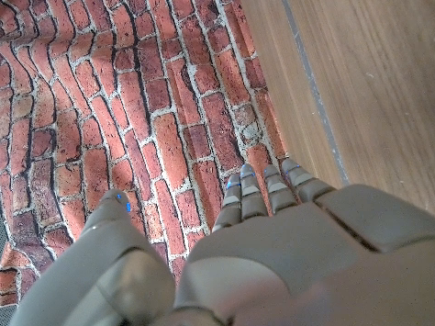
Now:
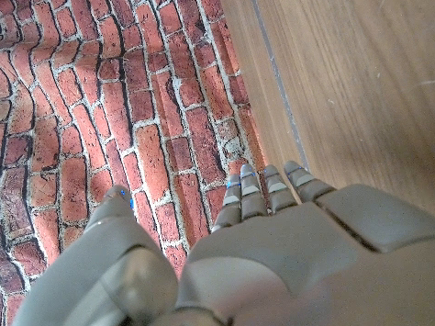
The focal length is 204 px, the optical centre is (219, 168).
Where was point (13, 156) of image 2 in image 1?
[39, 149]
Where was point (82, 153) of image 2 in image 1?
[102, 144]
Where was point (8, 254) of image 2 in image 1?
[41, 241]
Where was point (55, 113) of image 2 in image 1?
[75, 106]
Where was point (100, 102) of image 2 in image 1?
[117, 93]
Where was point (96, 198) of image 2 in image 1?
[118, 187]
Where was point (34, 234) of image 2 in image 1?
[63, 222]
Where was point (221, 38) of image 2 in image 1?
[235, 19]
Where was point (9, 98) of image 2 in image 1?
[31, 93]
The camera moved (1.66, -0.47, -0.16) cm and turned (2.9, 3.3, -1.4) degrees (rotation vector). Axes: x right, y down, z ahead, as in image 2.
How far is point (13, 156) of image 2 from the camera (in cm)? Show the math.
Match in image 1: (39, 149)
Lens distortion: small
With the camera's turn undone = (39, 149) rotated by (-2.9, -3.3, 1.4) degrees = (18, 154)
Shift in x = 18 - 13 = 5 px, too small to triangulate
Depth: about 57.0 cm
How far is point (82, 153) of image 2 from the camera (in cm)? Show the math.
Match in image 1: (102, 144)
Lens distortion: small
With the camera's turn undone = (102, 144) rotated by (-2.9, -3.3, 1.4) degrees = (87, 151)
Shift in x = 87 - 82 = 5 px, too small to triangulate
Depth: about 60.7 cm
